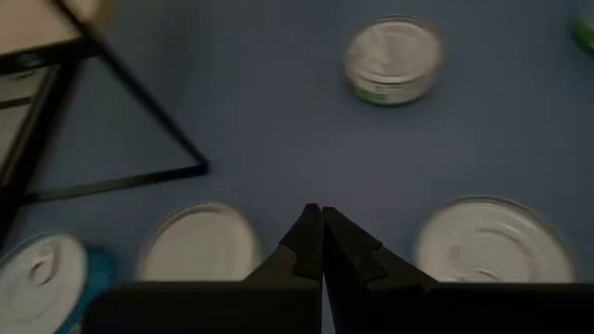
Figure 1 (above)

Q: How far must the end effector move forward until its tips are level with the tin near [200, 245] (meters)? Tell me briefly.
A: Estimated 0.082 m.
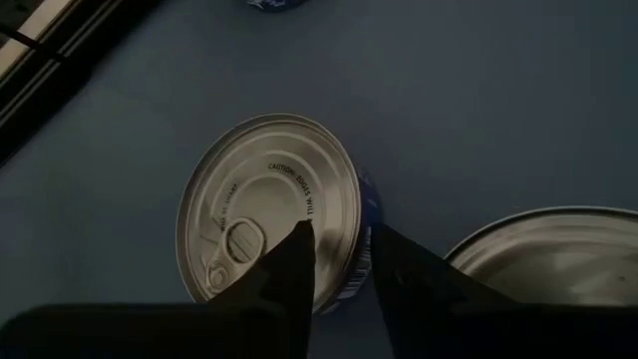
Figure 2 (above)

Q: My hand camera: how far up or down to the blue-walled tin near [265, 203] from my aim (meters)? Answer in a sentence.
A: Moving 0.008 m up aligns it.
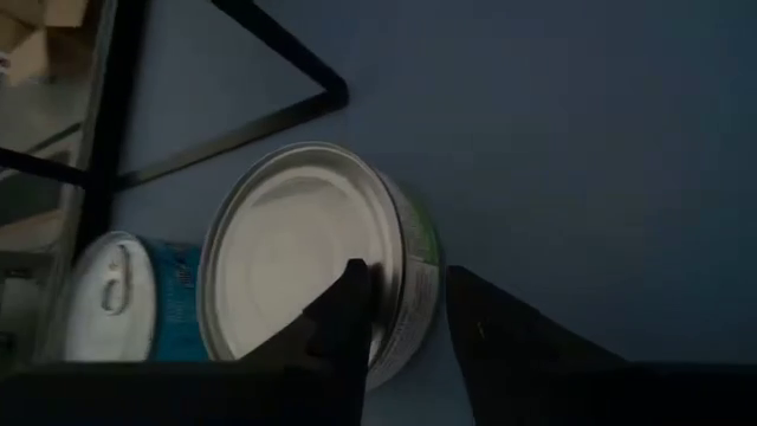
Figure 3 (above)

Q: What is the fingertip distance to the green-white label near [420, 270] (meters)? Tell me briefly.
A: My estimate: 0.010 m.
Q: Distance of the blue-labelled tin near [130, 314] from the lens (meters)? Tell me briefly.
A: Approximately 0.156 m.
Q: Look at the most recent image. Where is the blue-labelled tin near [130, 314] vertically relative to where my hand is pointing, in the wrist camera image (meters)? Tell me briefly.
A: About 0.036 m down.
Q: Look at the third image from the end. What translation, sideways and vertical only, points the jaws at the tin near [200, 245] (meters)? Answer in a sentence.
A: Go 0.080 m left and 0.066 m down.
